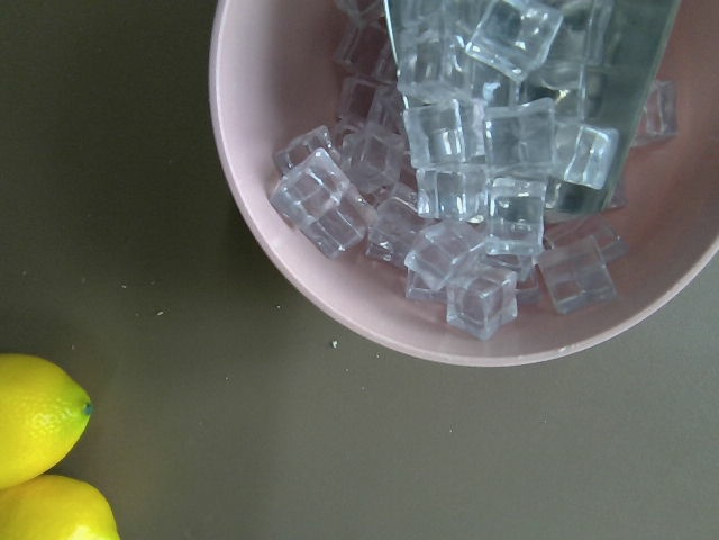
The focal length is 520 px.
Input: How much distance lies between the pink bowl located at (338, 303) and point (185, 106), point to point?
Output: Roughly 0.154 m
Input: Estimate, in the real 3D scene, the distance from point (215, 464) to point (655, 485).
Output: Roughly 0.265 m
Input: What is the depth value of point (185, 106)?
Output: Roughly 0.281 m
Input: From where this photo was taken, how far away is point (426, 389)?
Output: Roughly 0.303 m
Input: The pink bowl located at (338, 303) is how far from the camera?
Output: Roughly 0.202 m
